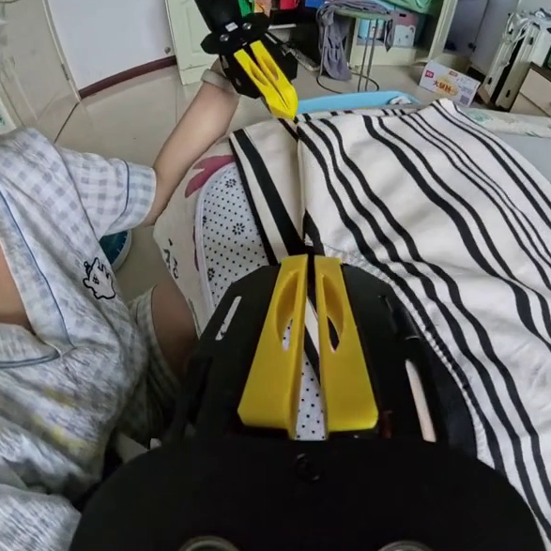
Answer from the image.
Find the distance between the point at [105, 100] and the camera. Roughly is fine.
6 feet
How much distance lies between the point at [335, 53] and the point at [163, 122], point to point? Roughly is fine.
4 feet
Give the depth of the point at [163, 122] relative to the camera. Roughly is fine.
5 feet
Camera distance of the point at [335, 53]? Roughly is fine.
5 feet
